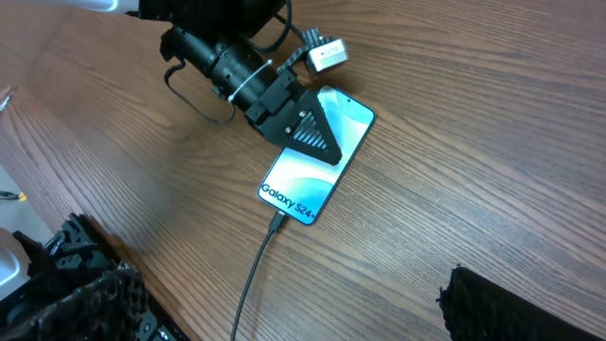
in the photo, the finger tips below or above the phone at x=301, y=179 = below
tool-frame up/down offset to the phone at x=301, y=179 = 9 cm down
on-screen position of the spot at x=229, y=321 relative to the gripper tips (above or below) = below
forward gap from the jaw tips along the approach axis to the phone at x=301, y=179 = 26 cm
